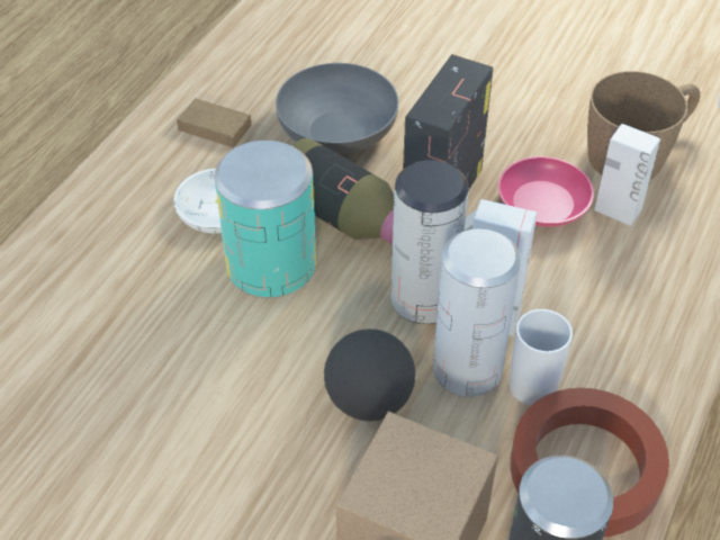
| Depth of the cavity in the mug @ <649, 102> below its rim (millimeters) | 62 mm |
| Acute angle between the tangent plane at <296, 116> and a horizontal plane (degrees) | 34 deg |
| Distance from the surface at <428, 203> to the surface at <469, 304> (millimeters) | 81 mm |
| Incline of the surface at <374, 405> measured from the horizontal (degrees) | 78 deg |
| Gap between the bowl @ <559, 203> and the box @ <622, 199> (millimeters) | 4 mm |
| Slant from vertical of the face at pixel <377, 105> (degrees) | 51 deg |
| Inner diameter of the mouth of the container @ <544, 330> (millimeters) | 37 mm |
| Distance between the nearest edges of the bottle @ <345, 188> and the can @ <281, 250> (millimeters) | 17 mm |
